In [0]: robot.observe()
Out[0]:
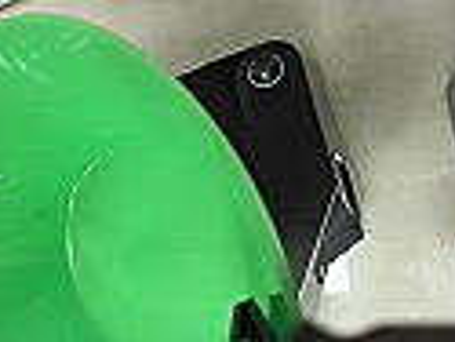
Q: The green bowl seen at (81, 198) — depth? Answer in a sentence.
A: The depth is 18.0 cm.
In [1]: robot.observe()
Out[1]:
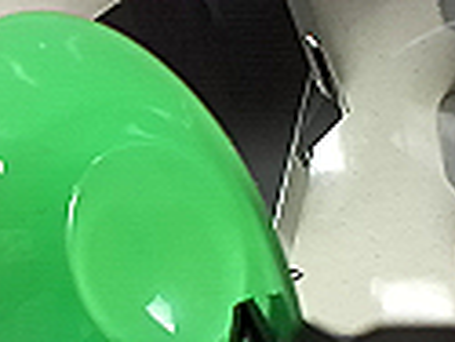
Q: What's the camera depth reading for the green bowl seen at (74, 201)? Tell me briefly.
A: Roughly 17.9 cm.
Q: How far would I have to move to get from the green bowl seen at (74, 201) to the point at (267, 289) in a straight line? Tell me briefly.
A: Around 11.5 cm, point to point.
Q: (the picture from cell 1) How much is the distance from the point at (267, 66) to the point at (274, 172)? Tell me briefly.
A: About 13.9 cm, straight-line.
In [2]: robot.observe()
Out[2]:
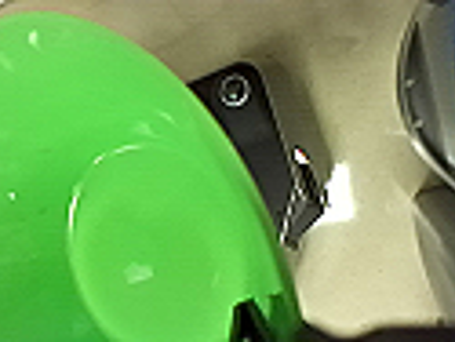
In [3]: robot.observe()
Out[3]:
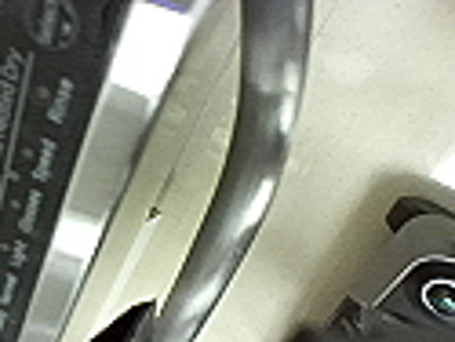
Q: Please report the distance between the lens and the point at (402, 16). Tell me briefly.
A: Maybe 69.8 cm.
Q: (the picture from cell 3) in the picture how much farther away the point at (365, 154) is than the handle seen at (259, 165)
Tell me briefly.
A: 62.2 cm behind.
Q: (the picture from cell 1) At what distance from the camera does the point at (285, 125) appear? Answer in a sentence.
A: It's roughly 43.3 cm from the lens.
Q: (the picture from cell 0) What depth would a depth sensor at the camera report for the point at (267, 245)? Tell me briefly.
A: 13.6 cm or so.
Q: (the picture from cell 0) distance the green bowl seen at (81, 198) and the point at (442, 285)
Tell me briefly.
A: roughly 71.0 cm
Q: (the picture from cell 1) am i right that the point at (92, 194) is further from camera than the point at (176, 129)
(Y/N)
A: Y
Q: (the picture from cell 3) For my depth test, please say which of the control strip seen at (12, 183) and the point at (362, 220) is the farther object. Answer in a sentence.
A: The point at (362, 220) is the farther one.
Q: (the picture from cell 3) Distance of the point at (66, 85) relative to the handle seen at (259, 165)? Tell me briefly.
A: Somewhere around 8.7 cm.
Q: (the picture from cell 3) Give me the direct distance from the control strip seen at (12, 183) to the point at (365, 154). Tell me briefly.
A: About 74.8 cm apart.
